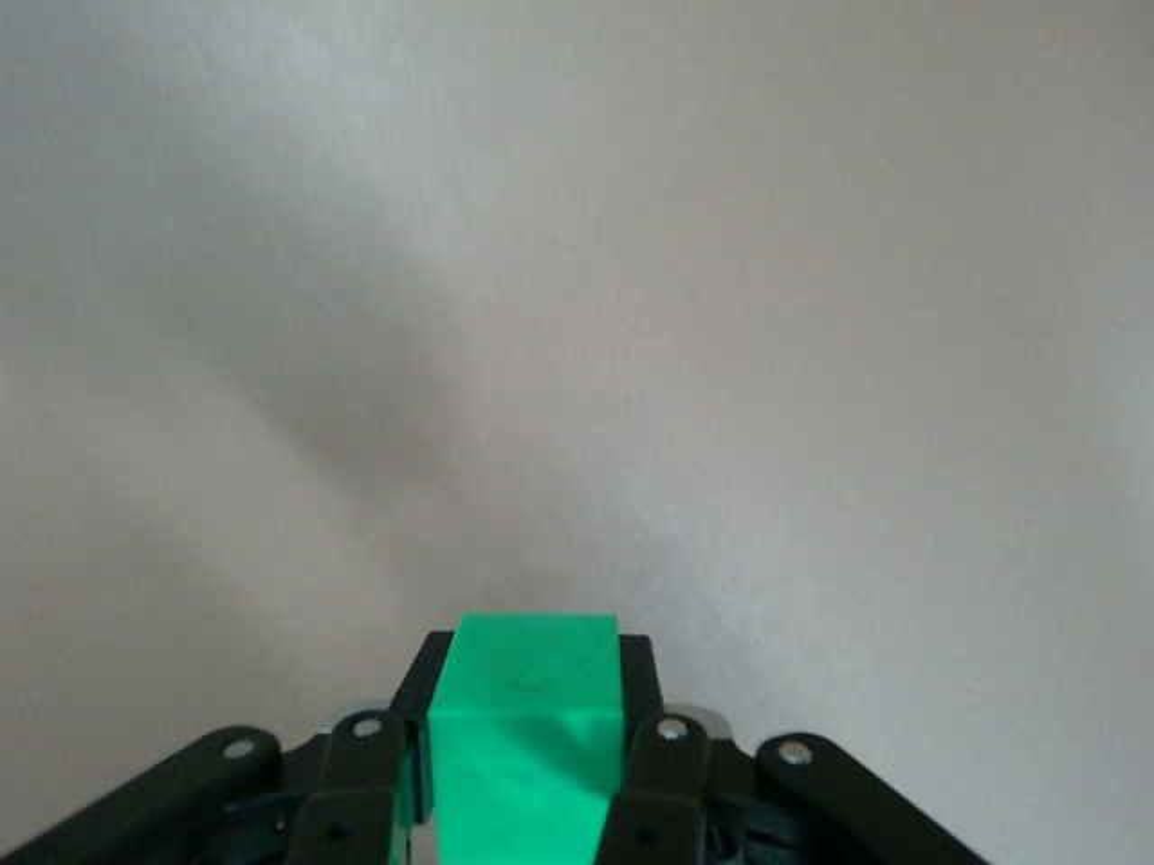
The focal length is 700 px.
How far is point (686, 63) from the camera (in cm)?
23.3
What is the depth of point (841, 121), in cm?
24.8
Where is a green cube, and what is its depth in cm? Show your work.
Location: (527, 712)
Edge pixels: (422, 738), (624, 738)
Span in the image = 624 - 422 = 202 px
Actual span ~ 3.6 cm
Distance = focal length * actual span / span in the image = 700 * 3.6 / 202 = 12.5 cm
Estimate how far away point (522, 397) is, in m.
0.244
